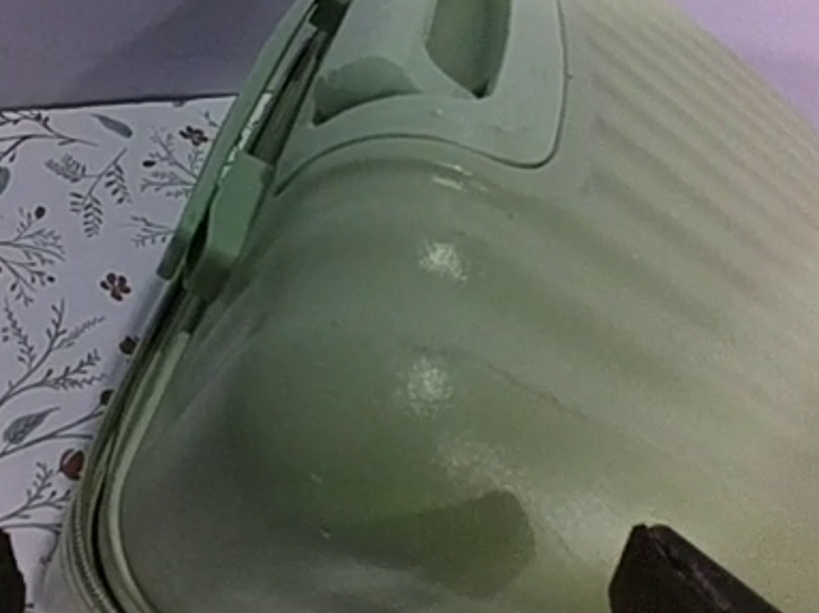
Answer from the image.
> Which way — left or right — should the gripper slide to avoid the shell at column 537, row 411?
left
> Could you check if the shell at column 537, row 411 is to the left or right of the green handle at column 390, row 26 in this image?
right
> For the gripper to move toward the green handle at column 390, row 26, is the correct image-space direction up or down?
up
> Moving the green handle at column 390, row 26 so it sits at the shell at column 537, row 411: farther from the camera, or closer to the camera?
closer
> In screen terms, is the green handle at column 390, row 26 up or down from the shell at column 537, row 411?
up
